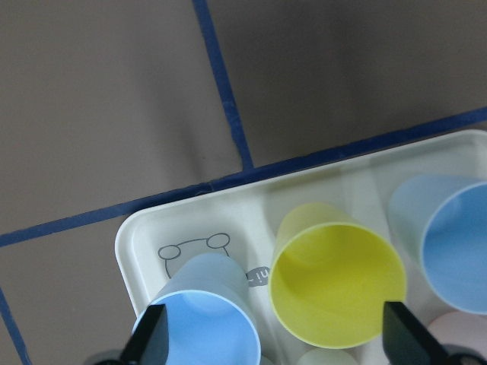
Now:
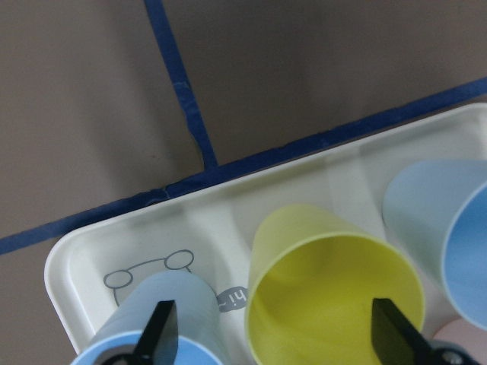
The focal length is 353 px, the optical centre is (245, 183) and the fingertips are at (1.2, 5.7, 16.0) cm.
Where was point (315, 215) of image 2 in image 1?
[326, 212]
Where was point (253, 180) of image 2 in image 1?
[281, 181]
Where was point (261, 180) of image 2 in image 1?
[286, 182]
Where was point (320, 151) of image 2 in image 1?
[337, 161]
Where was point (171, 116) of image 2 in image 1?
[219, 127]
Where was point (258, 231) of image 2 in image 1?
[282, 222]
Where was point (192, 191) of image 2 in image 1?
[231, 186]
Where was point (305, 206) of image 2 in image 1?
[322, 204]
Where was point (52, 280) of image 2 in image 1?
[120, 249]
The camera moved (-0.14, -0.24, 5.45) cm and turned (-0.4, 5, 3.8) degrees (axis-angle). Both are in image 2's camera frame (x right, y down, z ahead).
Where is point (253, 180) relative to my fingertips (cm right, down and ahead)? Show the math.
Match in image 1: (281, 181)
Lens distortion: small
Without the rotation = (281, 181) rotated by (0.4, -5, -3.8) degrees = (250, 177)
Parallax in x = 250 - 253 = -3 px, too small to triangulate
Depth by eye: about 21.6 cm
Right of the camera = (x - centre x) * depth / focal length = (253 - 245) * 21.6 / 353 = 0.5 cm
Down from the camera = (y - centre y) * depth / focal length = (180 - 183) * 21.6 / 353 = -0.2 cm
Offset = (right, down, depth) - fingertips = (0.5, -0.2, 21.6) - (1.2, 5.7, 16.0) = (-0.7, -5.9, 5.6) cm
Would closing now pinch that exact spot? no
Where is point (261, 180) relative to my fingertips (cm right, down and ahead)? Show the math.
Match in image 1: (286, 182)
Lens distortion: small
Without the rotation = (286, 182) rotated by (0.4, -5, -3.8) degrees = (255, 178)
Parallax in x = 255 - 261 = -6 px, too small to triangulate
Depth by eye: about 21.6 cm
Right of the camera = (x - centre x) * depth / focal length = (261 - 245) * 21.6 / 353 = 1.0 cm
Down from the camera = (y - centre y) * depth / focal length = (180 - 183) * 21.6 / 353 = -0.2 cm
Offset = (right, down, depth) - fingertips = (1.0, -0.2, 21.6) - (1.2, 5.7, 16.0) = (-0.2, -5.9, 5.6) cm
Would closing now pinch that exact spot? no
